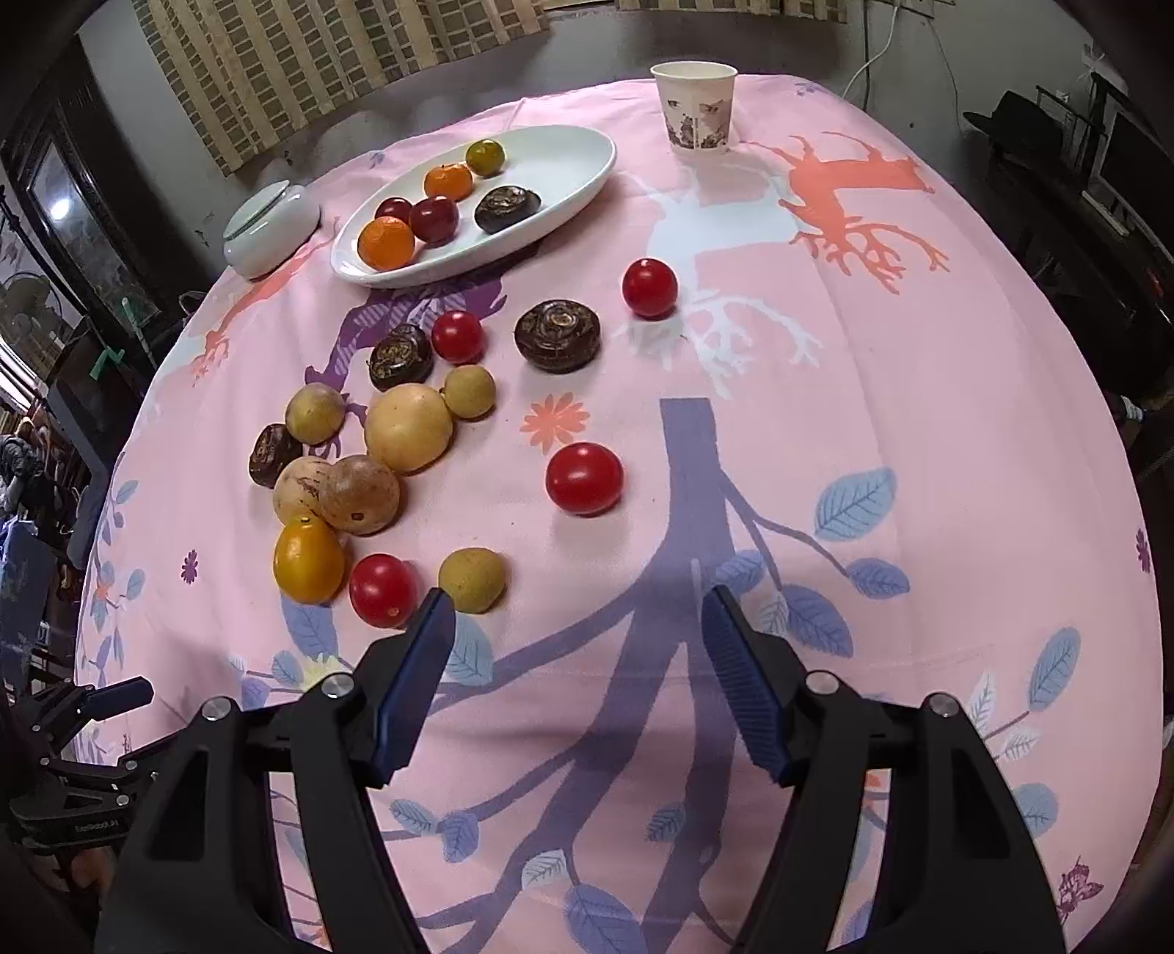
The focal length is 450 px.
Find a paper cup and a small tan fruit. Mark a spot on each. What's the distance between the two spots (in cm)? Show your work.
Paper cup: at (694, 107), depth ≈ 26.3 cm
Small tan fruit: at (474, 580), depth ≈ 16.8 cm
Gap across the image ≈ 36.3 cm
Depth gap = 26.3 − 16.8 = 9.5 cm
Distance = √(gap across the image² + depth gap²) = √(36.3² + 9.5²) = 37.5 cm
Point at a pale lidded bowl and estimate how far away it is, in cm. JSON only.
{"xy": [270, 230], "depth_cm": 37.8}
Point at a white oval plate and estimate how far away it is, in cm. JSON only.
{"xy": [580, 158], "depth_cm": 32.4}
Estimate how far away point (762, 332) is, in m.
0.211
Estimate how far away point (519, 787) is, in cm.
14.3
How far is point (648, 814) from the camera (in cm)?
13.0
